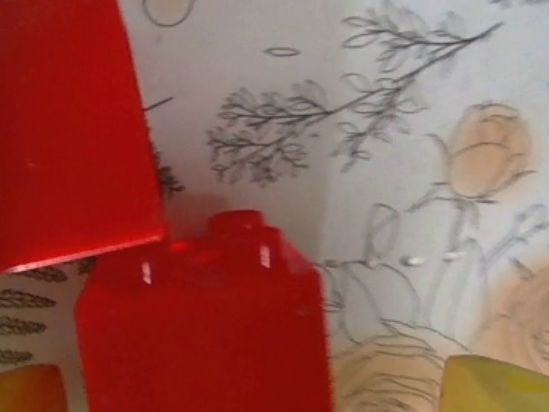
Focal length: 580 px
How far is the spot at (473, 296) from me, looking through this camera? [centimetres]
11.5 centimetres.
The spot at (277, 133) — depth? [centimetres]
10.3 centimetres.
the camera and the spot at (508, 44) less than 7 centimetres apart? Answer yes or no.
No.
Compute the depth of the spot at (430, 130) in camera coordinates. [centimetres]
10.8 centimetres.
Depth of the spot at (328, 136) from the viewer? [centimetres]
10.5 centimetres.
